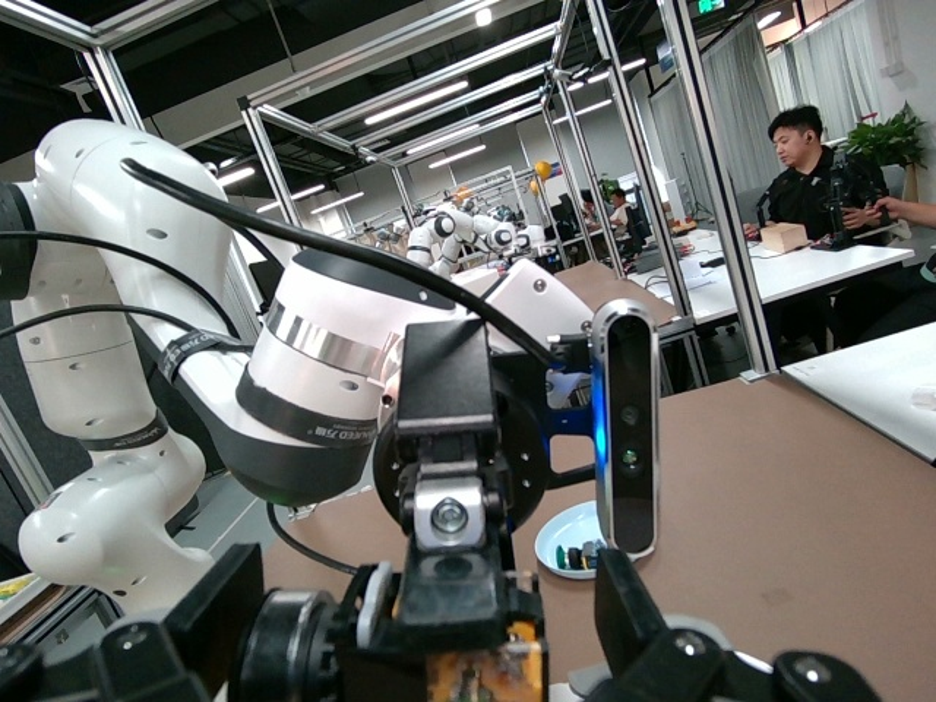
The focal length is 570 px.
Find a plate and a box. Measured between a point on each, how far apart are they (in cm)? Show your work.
Plate: at (574, 527), depth: about 89.6 cm
Box: at (781, 237), depth: about 240.4 cm
Gap across the image: about 139.6 cm
Depth gap = 240.4 - 89.6 = 150.8 cm
Total distance = sqrt(gap across the image^2 + depth gap^2) = sqrt(139.6^2 + 150.8^2) = 205.5 cm
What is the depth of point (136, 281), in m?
0.408
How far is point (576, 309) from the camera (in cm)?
29.0
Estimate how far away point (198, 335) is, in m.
0.389
